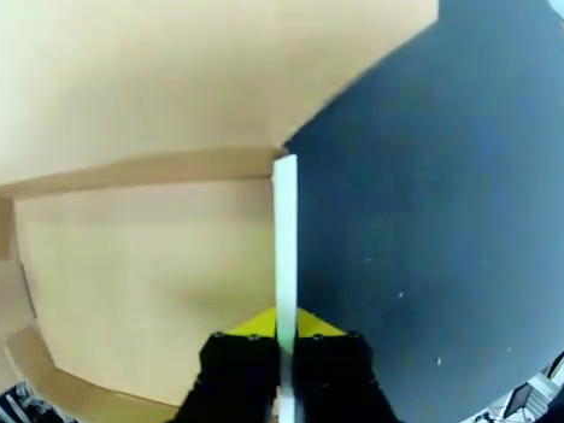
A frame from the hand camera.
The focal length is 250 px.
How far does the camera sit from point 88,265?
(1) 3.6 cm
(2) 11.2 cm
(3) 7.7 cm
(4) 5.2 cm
2
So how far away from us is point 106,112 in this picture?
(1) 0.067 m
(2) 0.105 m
2
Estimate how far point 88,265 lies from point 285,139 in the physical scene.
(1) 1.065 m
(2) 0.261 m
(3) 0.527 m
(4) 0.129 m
4
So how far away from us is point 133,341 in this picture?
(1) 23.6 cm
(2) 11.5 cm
2
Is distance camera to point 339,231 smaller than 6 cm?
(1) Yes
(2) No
2
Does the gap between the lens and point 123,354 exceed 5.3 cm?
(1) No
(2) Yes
2
